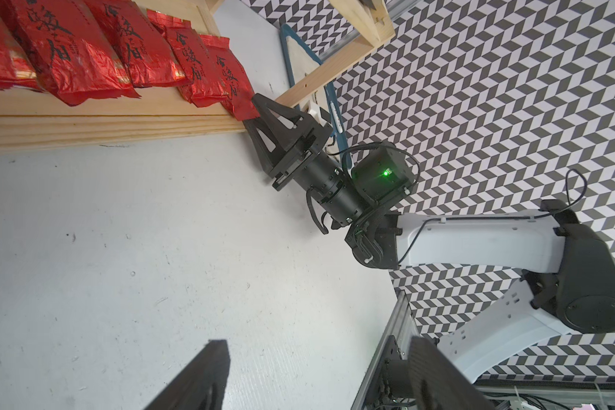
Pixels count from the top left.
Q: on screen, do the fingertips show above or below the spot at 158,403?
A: In the photo, the fingertips are above the spot at 158,403.
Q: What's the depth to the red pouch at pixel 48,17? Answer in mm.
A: 171 millimeters or so.
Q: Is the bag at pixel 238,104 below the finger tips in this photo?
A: No.
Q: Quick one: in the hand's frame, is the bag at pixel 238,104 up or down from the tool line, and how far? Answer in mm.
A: The gripper should go 51 millimeters up.
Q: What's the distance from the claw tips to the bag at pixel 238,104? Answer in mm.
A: Around 305 millimeters, I'd say.
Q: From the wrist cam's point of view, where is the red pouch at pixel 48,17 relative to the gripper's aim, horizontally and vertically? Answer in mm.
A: It needs 178 millimeters left and 118 millimeters up.
